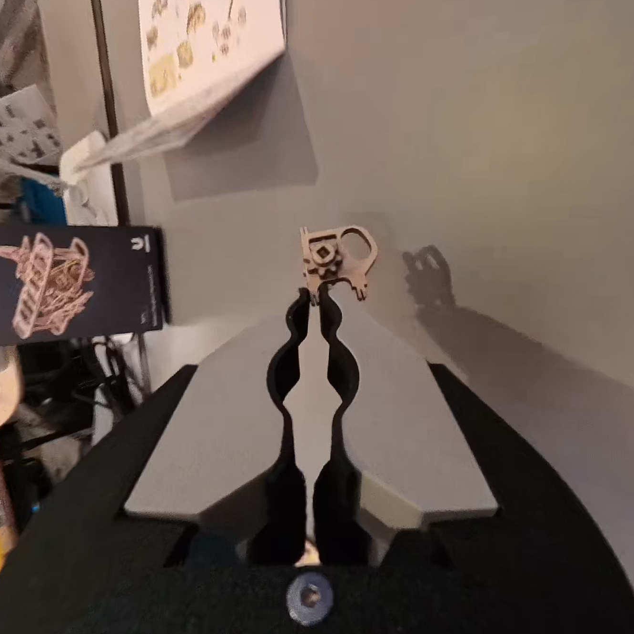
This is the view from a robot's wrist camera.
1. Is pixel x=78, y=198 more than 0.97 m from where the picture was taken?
no
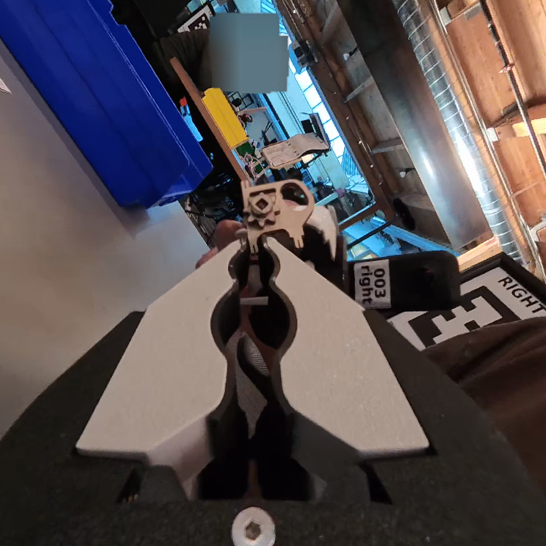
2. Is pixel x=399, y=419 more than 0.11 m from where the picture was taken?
no
